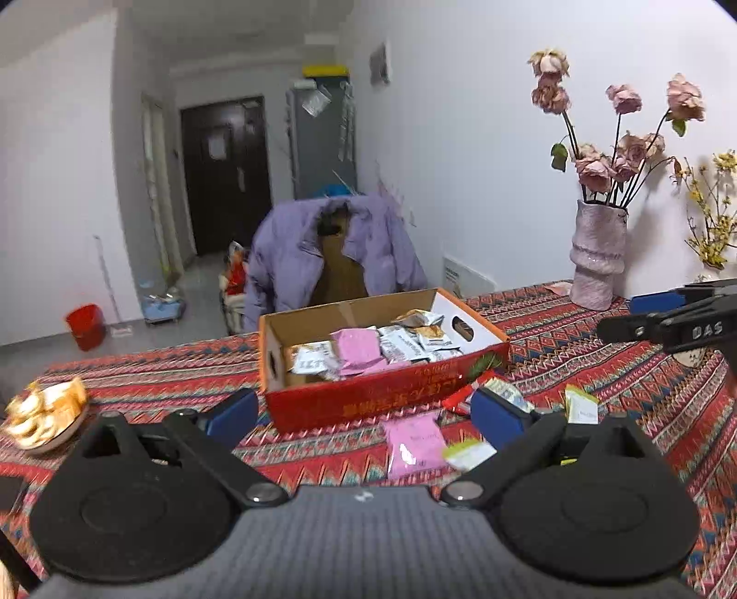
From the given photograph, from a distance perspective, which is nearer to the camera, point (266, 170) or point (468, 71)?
point (468, 71)

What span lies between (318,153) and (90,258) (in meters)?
2.141

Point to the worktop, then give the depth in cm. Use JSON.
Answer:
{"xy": [576, 332], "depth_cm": 57.7}

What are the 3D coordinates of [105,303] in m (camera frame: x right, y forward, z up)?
(-2.147, 2.247, 0.025)

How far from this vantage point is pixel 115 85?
5.643 ft

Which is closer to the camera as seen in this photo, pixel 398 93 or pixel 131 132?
pixel 398 93

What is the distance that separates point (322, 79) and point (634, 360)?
312.6 centimetres

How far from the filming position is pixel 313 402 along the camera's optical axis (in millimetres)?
388

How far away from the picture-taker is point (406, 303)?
2.087 feet

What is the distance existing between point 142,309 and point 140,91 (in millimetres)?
2100

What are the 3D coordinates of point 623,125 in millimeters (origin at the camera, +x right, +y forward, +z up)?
(604, 553, 425)

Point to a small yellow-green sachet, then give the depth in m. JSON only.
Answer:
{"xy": [470, 454], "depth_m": 0.330}

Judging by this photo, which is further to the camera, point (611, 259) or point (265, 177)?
point (265, 177)

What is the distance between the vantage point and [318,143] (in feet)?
9.005

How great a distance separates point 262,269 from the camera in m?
1.257

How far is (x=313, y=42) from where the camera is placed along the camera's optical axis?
2.816m

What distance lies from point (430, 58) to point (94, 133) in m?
2.399

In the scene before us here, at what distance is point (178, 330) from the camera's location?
2354mm

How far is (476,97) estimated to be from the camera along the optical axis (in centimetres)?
112.5
